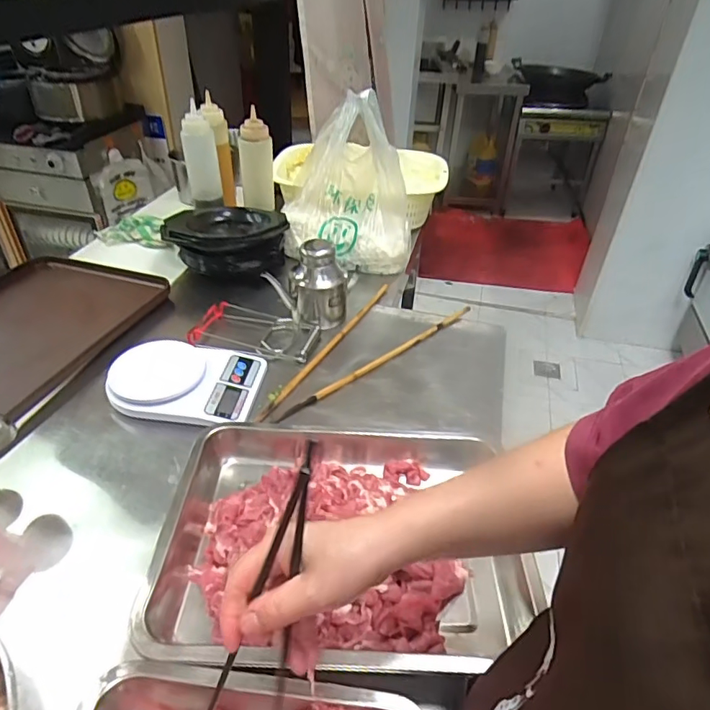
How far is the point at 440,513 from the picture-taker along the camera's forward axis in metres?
0.352

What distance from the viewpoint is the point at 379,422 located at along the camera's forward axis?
0.689 metres

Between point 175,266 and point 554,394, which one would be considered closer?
point 175,266

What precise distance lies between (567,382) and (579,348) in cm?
19.8

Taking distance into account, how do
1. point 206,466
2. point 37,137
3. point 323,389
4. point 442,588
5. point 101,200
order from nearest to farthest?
point 442,588 → point 206,466 → point 323,389 → point 37,137 → point 101,200

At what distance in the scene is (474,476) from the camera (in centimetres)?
37.0

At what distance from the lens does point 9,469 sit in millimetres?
661

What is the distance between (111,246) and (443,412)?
0.766 metres

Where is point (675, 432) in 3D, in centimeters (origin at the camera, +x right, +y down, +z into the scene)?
(13.7, 3.3, 22.5)

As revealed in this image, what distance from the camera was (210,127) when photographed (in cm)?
104.1

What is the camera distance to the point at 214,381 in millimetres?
703

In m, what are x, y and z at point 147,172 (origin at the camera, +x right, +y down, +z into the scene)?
(-0.892, -0.784, 2.253)

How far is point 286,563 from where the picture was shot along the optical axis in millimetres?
332

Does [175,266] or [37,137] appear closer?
[175,266]

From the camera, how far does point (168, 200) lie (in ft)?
4.190

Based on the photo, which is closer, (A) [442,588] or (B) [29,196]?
(A) [442,588]

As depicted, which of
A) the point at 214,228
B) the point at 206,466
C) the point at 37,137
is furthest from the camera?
the point at 37,137

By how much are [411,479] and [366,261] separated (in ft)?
1.623

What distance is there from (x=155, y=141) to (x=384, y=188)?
1750 mm

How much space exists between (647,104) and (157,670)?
2.601 m

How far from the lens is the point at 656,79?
2034 millimetres

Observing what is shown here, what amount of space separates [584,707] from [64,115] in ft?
8.064

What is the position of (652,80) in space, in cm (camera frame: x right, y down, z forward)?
(114.6, -105.7, 201.8)
